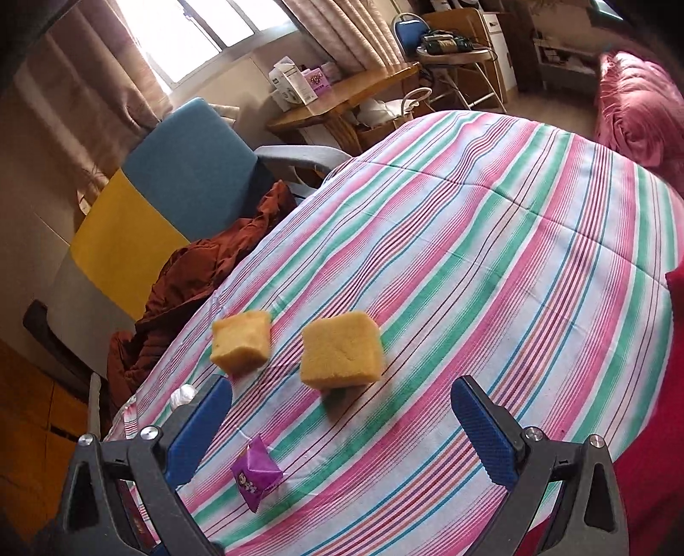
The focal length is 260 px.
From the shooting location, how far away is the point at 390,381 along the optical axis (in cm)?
19.8

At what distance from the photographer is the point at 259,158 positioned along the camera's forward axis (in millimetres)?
832

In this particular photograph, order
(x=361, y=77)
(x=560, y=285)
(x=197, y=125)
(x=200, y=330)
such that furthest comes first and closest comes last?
1. (x=361, y=77)
2. (x=197, y=125)
3. (x=200, y=330)
4. (x=560, y=285)

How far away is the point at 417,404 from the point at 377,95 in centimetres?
105.5

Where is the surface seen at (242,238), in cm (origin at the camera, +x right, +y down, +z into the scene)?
(-20.0, -8.3, 50.6)

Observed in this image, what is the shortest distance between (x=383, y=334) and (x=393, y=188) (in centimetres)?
21.0

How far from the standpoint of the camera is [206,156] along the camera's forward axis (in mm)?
746

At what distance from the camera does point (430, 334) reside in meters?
0.205

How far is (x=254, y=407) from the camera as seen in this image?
0.790ft

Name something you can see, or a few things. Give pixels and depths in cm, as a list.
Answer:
- packet (257, 475): 16.2 cm
- cloth (492, 257): 21.5 cm
- wooden desk (342, 98): 73.1 cm

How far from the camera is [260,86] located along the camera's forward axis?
3.152 feet

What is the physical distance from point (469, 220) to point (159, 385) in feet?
1.684

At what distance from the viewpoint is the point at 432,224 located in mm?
275

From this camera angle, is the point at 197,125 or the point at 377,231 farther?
the point at 197,125

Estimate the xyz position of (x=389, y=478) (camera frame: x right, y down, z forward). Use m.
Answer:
(0.035, 0.144, 0.148)

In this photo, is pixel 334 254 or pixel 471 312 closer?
pixel 471 312

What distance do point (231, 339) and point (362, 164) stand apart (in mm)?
342

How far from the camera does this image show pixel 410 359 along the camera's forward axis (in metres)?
0.201
